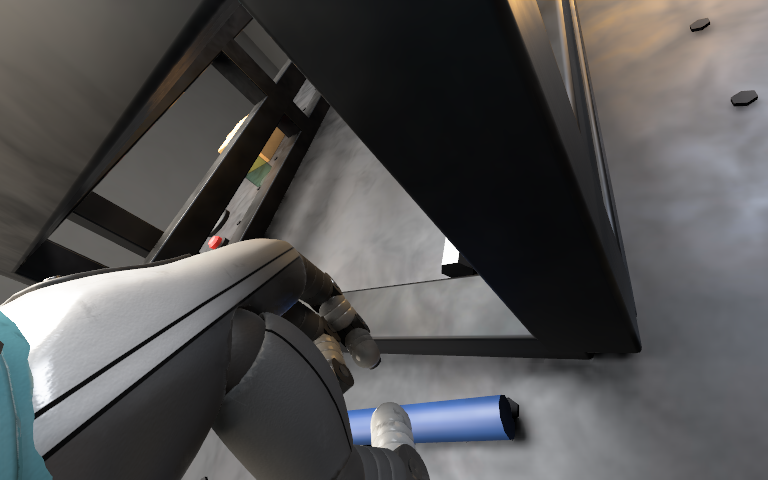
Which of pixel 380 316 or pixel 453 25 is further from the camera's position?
pixel 380 316

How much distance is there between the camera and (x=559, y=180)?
0.375ft

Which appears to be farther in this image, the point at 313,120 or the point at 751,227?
the point at 313,120

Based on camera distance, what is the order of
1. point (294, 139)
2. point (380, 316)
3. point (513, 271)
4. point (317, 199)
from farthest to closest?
point (294, 139) > point (317, 199) > point (380, 316) > point (513, 271)

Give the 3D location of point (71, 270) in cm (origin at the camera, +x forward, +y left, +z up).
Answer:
(49.9, 47.0, -4.6)

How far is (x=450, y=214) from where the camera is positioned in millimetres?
142

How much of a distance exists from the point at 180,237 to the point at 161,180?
3038mm

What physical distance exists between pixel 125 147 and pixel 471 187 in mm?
683

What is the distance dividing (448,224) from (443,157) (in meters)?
0.039

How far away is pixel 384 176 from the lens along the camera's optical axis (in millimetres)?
576

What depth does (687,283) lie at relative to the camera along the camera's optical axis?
0.762ft

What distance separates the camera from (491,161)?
0.114 meters

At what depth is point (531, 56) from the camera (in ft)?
0.292

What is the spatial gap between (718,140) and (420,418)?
333 millimetres

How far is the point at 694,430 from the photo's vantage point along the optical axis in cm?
19.2

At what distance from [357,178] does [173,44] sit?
53.3cm

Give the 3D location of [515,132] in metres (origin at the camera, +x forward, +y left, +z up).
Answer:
(0.103, -0.041, 0.033)

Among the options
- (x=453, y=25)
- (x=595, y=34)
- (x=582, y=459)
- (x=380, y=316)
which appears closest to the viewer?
(x=453, y=25)

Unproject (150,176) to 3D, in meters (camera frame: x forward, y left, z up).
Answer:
(3.026, 2.128, 0.579)

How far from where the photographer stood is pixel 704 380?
7.89 inches

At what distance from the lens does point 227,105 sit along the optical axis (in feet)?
12.349

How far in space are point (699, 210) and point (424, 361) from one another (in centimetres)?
25.6

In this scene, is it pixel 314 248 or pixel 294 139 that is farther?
pixel 294 139
